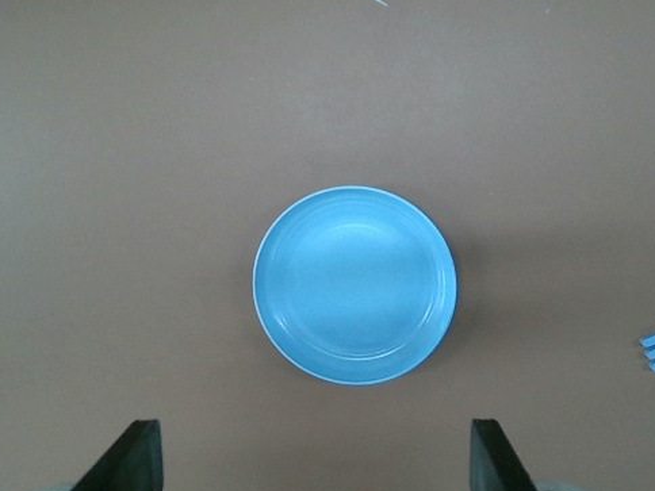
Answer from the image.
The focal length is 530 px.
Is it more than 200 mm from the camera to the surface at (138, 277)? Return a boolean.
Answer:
True
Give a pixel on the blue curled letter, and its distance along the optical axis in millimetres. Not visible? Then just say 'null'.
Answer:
null
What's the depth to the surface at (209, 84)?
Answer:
Around 520 mm.
